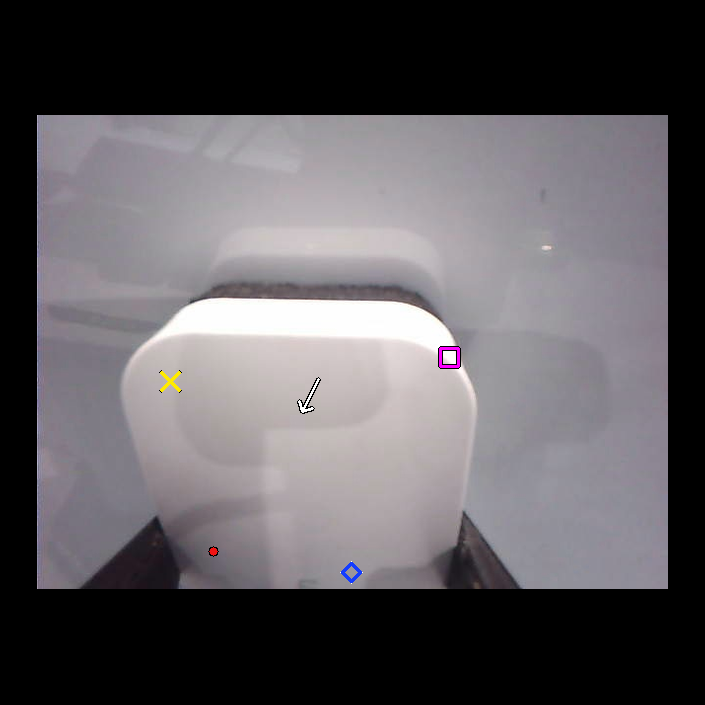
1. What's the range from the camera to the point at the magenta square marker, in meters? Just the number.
0.070
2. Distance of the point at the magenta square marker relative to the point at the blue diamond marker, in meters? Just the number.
0.051
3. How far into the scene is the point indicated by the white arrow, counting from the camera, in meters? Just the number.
0.073
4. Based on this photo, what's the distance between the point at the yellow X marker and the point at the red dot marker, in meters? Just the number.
0.037
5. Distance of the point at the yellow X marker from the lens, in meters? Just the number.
0.071
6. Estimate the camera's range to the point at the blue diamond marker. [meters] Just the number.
0.092
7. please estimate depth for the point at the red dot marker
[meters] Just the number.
0.086
